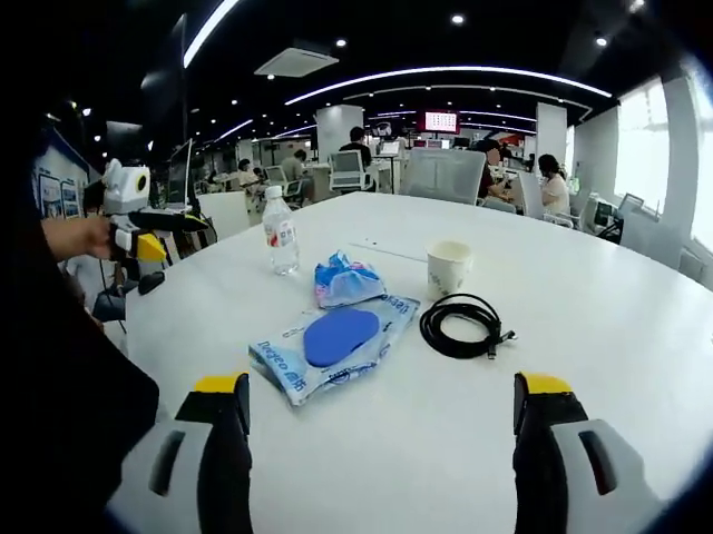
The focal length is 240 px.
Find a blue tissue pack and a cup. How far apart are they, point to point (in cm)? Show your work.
Blue tissue pack: pixel (279, 356), depth ≈ 26.3 cm
Cup: pixel (443, 264), depth ≈ 33.6 cm
Gap in the image plane ≈ 25.0 cm
Depth gap = 33.6 − 26.3 = 7.3 cm
Distance = √(gap in the image plane² + depth gap²) = √(25.0² + 7.3²) = 26.0 cm
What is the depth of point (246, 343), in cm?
30.2
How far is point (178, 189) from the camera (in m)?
0.556
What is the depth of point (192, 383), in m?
0.223
